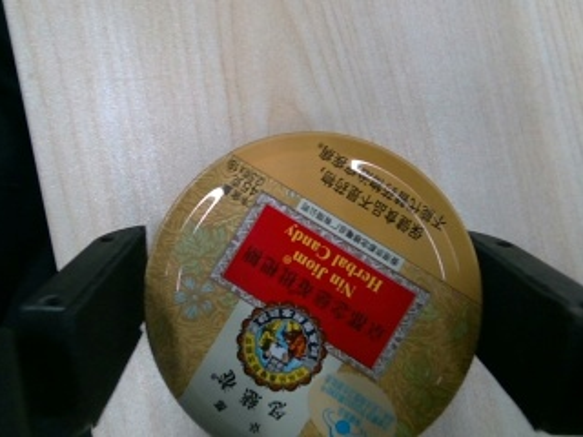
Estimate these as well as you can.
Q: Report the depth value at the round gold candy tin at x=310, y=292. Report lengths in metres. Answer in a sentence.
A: The camera is separated from the round gold candy tin at x=310, y=292 by 0.082 m.
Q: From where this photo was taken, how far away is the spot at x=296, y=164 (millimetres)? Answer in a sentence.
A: The estimated depth of the spot at x=296, y=164 from the camera is 83 mm.
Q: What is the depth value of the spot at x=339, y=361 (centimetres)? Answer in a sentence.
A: In this image, the depth of the spot at x=339, y=361 is roughly 8.2 cm.
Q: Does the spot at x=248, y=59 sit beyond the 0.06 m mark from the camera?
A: yes
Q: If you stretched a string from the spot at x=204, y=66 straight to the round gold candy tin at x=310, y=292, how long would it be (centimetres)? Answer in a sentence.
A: A straight line from the spot at x=204, y=66 to the round gold candy tin at x=310, y=292 would be 6.7 cm long.
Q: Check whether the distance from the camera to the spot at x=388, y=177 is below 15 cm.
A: yes
